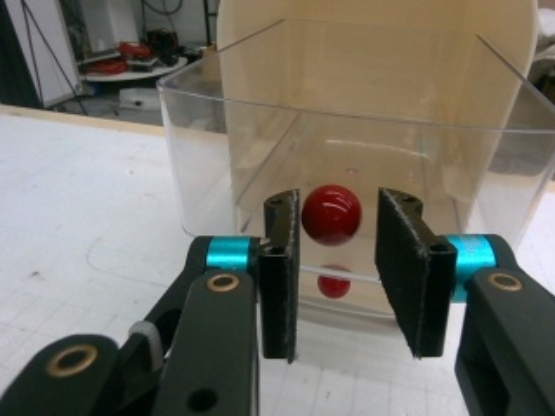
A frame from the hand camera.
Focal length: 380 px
**Question:** Work out how far pixel <13, 210> is from the camera's viewpoint. A rough figure will do.
**Answer:** Around 35cm.

**Question:** Okay, pixel <120, 106> versus pixel <335, 196>: which one's closer to the camera?
**Answer:** Pixel <335, 196>.

**Question:** Is pixel <455, 58> less than 33cm away from where the picture was taken? Reply YES or NO.
**Answer:** YES.

**Question:** What's the depth to pixel <448, 278>? A rough figure will do.
**Answer:** Around 7cm.

**Question:** Can you see whether pixel <96, 33> or pixel <4, 227> is farther from the camera?
**Answer:** Pixel <96, 33>.

**Question:** Could you tell me how far apart pixel <335, 196> and pixel <96, 33> really are? A rough figure will do.
**Answer:** Around 309cm.

**Question:** how far is pixel <4, 227> from pixel <455, 58> in real life
A rough figure will do.
**Answer:** Around 38cm.

